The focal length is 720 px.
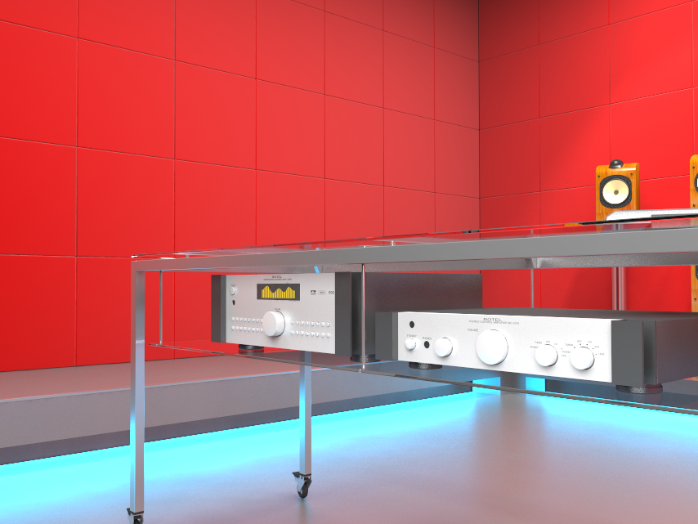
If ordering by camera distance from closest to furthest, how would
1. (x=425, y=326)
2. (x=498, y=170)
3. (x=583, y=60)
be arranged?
(x=425, y=326)
(x=583, y=60)
(x=498, y=170)

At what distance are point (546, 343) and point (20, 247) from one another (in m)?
2.72

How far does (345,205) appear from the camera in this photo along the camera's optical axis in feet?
14.5

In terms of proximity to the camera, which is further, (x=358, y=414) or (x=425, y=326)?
(x=358, y=414)

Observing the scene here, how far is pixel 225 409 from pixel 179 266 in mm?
1407

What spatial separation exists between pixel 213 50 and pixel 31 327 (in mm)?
1691

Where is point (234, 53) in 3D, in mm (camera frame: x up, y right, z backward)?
(1117, -612, -3882)

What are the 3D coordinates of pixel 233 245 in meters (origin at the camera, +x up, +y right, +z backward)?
(0.09, -0.62, -3.84)

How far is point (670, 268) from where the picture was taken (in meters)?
4.31

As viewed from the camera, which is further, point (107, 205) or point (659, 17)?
point (659, 17)

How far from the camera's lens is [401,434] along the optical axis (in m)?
3.00

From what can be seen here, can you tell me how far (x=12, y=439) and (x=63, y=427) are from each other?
165mm

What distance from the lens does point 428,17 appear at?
498 cm

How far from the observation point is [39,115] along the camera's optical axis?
3.16 m

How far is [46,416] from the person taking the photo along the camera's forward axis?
2.37 metres

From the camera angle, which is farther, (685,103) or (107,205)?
(685,103)

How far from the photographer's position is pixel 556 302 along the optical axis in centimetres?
485

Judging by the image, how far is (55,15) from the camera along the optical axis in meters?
3.22

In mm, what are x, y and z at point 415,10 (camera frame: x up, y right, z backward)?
(1684, 445, -4890)

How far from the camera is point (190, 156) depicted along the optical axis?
3.68 metres

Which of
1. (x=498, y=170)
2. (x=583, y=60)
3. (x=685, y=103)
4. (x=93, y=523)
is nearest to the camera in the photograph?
(x=93, y=523)

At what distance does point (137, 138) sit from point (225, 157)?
0.50 meters

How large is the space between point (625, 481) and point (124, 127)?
8.57 feet
